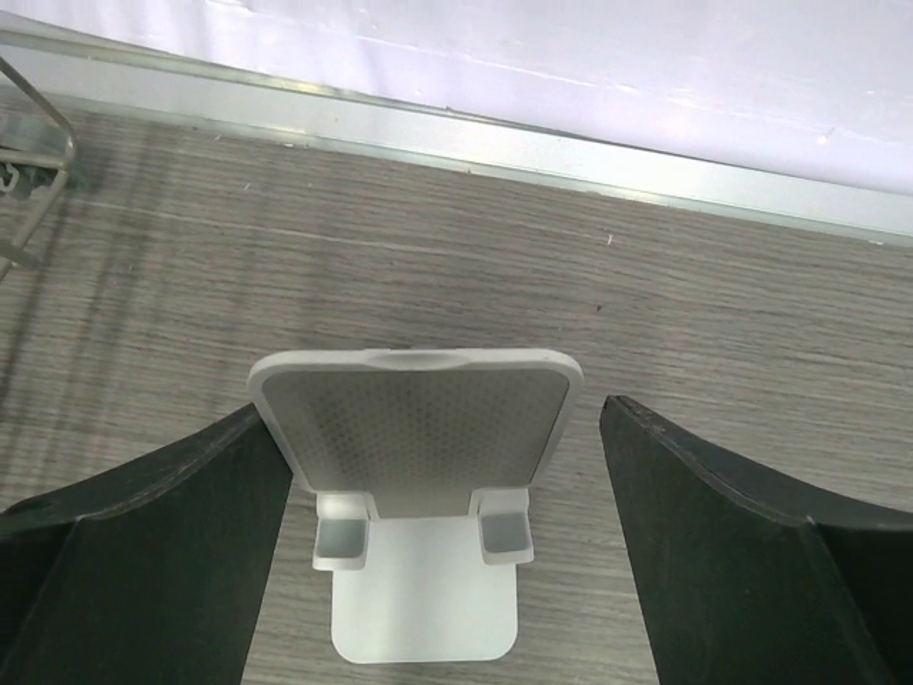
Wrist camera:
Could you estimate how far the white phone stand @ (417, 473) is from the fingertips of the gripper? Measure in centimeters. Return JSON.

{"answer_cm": 1.9}

